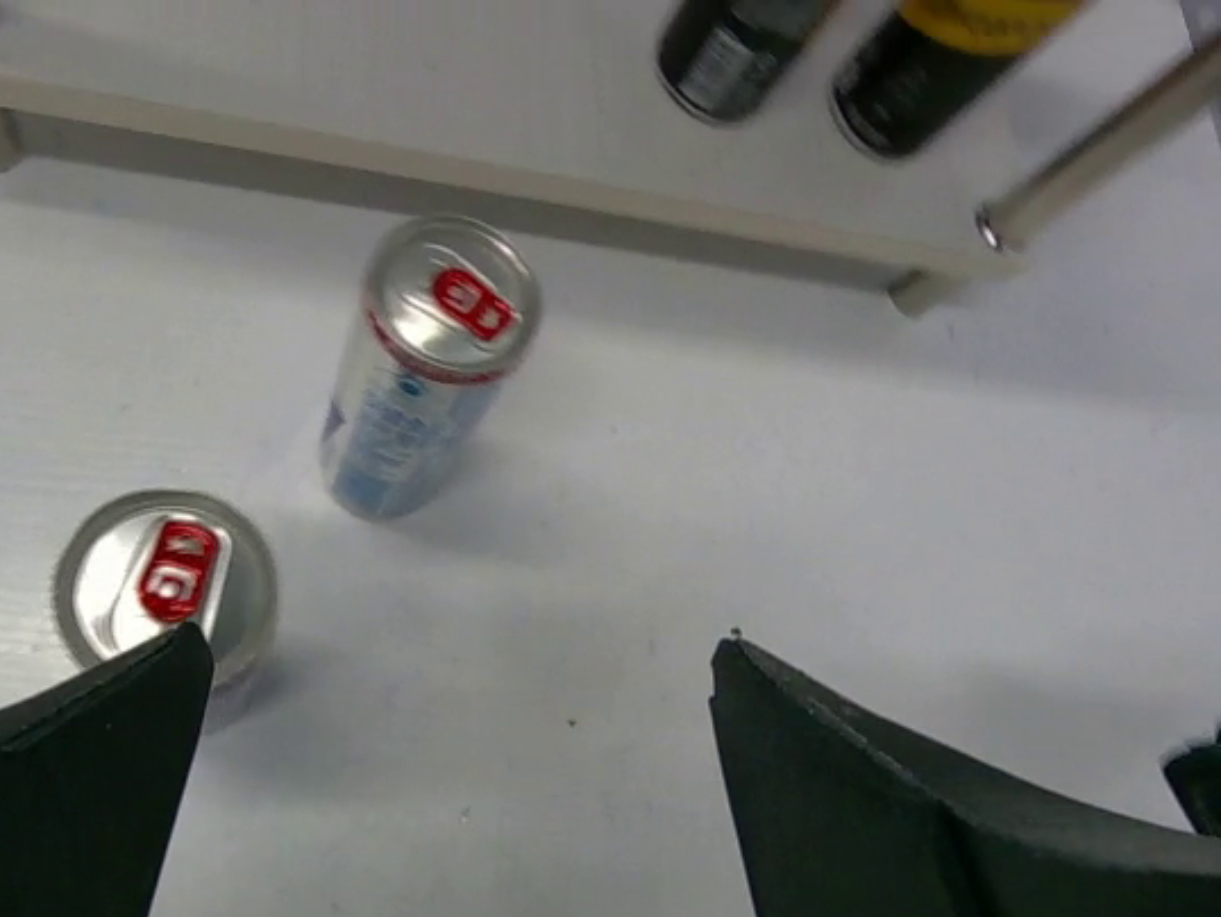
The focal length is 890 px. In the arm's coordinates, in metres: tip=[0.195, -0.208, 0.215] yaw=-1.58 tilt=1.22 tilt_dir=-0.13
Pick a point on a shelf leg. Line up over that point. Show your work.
Shelf leg: at (1188, 89)
Where the gripper would land: (298, 754)
Error right in the picture ≈ 0.301 m
Error up in the picture ≈ 0.255 m
Picture right, in the arm's axes = (cos(yaw), sin(yaw)) = (cos(-1.58), sin(-1.58)) = (-0.009, -1.000)
Picture up, in the arm's axes = (-sin(yaw), cos(yaw)) = (1.000, -0.009)
Move = error right * picture right + error up * picture up = 0.301 * (-0.009, -1.000) + 0.255 * (1.000, -0.009) = (0.252, -0.303) m
New position = tip + move = (0.195, -0.208) + (0.252, -0.303) = (0.447, -0.511) m
Length of the move = sqrt(0.252^2 + (-0.303)^2) = 0.394 m
Lined up to begin with (within 0.02 m)? 0.394 >= 0.02, so no
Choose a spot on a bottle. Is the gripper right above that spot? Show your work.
Bottle: at (940, 51)
Where the gripper would land: (298, 754)
Error right in the picture ≈ 0.221 m
Error up in the picture ≈ 0.284 m
Picture right, in the arm's axes = (cos(yaw), sin(yaw)) = (cos(-1.58), sin(-1.58)) = (-0.009, -1.000)
Picture up, in the arm's axes = (-sin(yaw), cos(yaw)) = (1.000, -0.009)
Move = error right * picture right + error up * picture up = 0.221 * (-0.009, -1.000) + 0.284 * (1.000, -0.009) = (0.282, -0.224) m
New position = tip + move = (0.195, -0.208) + (0.282, -0.224) = (0.477, -0.432) m
Length of the move = sqrt(0.282^2 + (-0.224)^2) = 0.360 m
Lined up (within 0.02 m)? 0.360 >= 0.02, so no
